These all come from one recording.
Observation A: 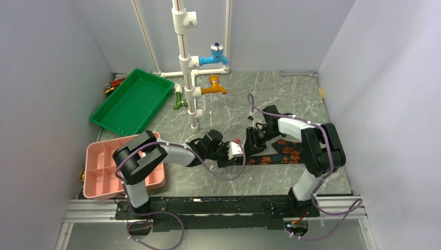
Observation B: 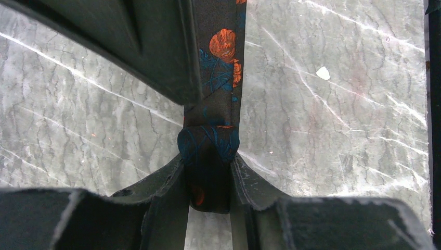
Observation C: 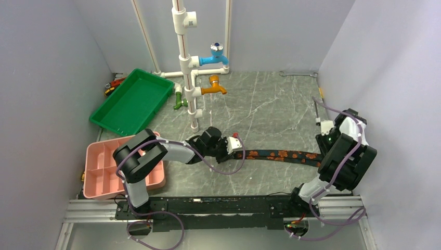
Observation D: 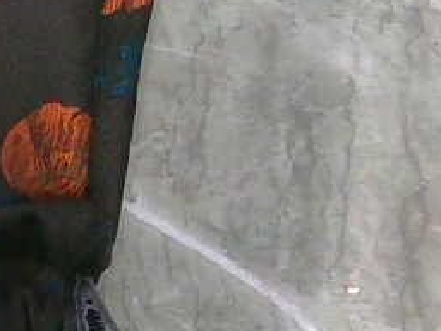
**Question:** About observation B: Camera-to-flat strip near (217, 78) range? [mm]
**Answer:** 154 millimeters

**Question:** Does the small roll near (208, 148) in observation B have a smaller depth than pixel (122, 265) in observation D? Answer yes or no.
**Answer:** yes

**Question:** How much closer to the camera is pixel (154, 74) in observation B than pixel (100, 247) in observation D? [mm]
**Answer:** 52 millimeters

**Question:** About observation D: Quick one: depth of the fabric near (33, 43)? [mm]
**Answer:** 149 millimeters

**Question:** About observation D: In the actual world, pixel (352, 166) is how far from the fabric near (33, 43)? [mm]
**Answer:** 72 millimeters

